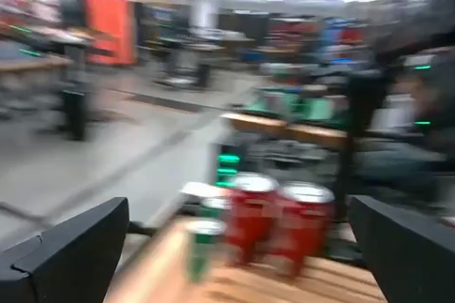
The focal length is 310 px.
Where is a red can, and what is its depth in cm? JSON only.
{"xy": [307, 199], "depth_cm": 37.5}
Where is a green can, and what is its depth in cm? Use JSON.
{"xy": [206, 229], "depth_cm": 57.5}
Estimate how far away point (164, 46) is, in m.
5.711
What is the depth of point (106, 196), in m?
2.450
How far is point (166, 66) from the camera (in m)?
5.843
